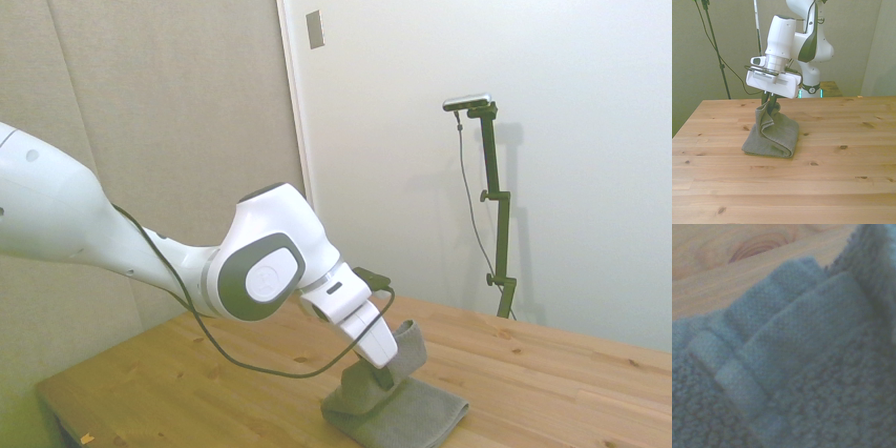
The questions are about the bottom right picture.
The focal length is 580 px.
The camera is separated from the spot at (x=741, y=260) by 27.9cm.
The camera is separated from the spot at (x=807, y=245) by 28.4cm.
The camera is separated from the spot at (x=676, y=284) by 27.3cm.
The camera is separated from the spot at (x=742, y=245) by 28.3cm.
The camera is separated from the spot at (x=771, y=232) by 28.6cm.
